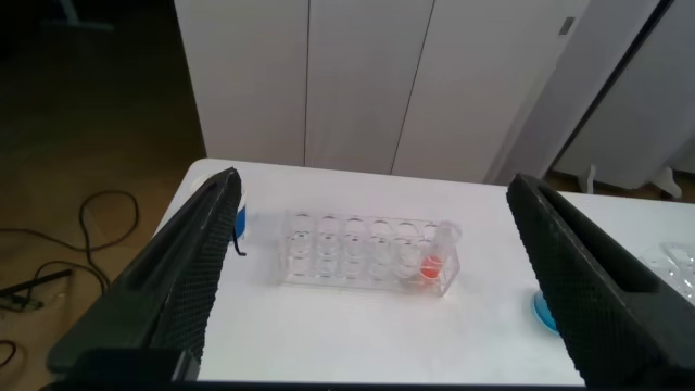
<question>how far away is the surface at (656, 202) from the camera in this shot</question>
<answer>About 68.3cm.</answer>
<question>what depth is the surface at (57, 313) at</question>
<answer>About 116.2cm.</answer>
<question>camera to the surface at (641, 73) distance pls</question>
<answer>About 140.0cm.</answer>
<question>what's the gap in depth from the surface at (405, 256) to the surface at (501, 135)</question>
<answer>About 67.8cm.</answer>
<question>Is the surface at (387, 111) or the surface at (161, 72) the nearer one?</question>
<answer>The surface at (387, 111).</answer>
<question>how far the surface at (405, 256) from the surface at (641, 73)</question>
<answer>About 156.9cm.</answer>
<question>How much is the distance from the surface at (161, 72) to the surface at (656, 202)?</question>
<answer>About 255.1cm.</answer>
